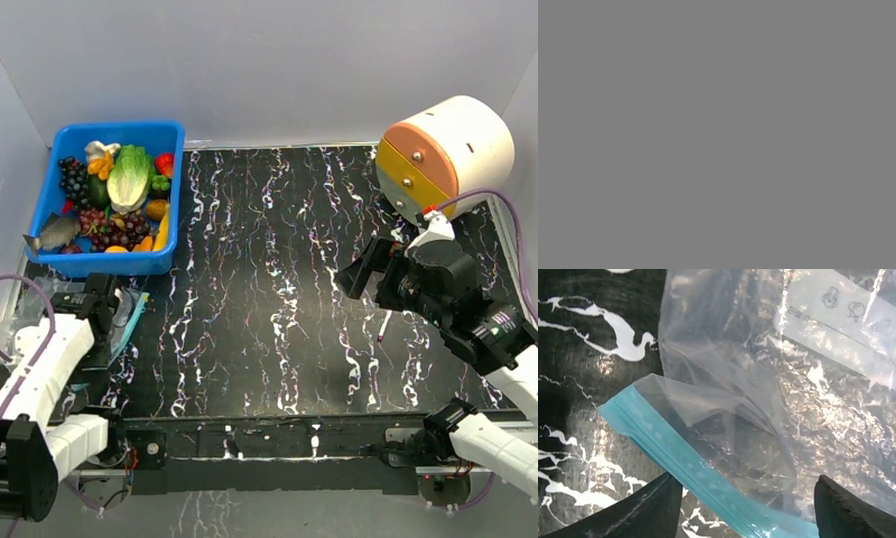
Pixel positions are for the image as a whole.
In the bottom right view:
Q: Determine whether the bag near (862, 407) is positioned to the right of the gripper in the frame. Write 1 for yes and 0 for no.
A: 1
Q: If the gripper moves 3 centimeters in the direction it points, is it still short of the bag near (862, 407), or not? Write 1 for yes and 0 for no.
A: 1
